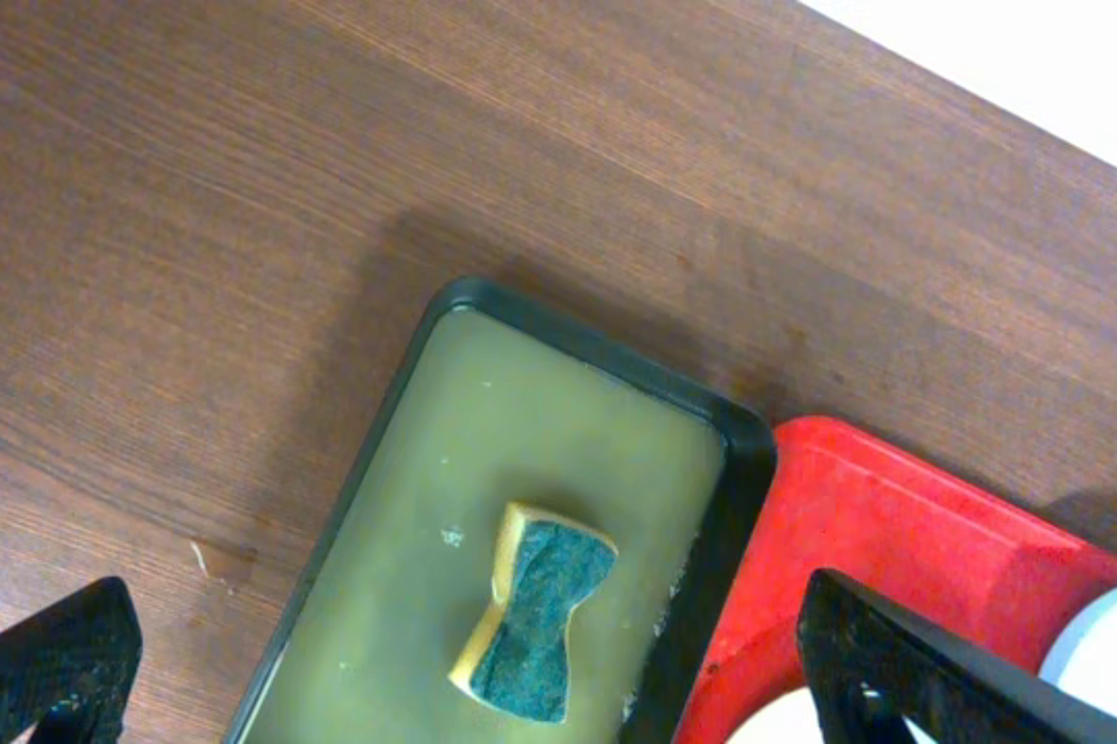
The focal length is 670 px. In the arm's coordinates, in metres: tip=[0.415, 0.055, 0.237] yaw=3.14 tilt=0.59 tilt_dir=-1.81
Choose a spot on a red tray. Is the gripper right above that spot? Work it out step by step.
Red tray: at (869, 515)
Going straight down, the gripper lands at: (393, 496)
Gap right in the picture ≈ 0.269 m
Gap up in the picture ≈ -0.012 m
Picture right, in the arm's axes = (cos(yaw), sin(yaw)) = (cos(3.14), sin(3.14)) = (-1.000, 0.002)
Picture up, in the arm's axes = (-sin(yaw), cos(yaw)) = (-0.002, -1.000)
Move = gap right · picture right + gap up · picture up = 0.269 · (-1.000, 0.002) + (-0.012) · (-0.002, -1.000) = (-0.269, 0.013) m
Target = tip + move = (0.415, 0.055) + (-0.269, 0.013) = (0.146, 0.068) m
Length of the move = √((-0.269)² + 0.013²) = 0.269 m
Lined up (within 0.02 m)? 0.269 ≥ 0.02, so no
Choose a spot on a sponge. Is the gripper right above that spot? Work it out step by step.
Sponge: at (557, 556)
Going straight down, the gripper lands at: (393, 496)
Gap right in the picture ≈ 0.077 m
Gap up in the picture ≈ -0.027 m
Picture right, in the arm's axes = (cos(yaw), sin(yaw)) = (cos(3.14), sin(3.14)) = (-1.000, 0.002)
Picture up, in the arm's axes = (-sin(yaw), cos(yaw)) = (-0.002, -1.000)
Move = gap right · picture right + gap up · picture up = 0.077 · (-1.000, 0.002) + (-0.027) · (-0.002, -1.000) = (-0.077, 0.027) m
Target = tip + move = (0.415, 0.055) + (-0.077, 0.027) = (0.338, 0.082) m
Length of the move = √((-0.077)² + 0.027²) = 0.082 m
Lined up (within 0.02 m)? 0.082 ≥ 0.02, so no
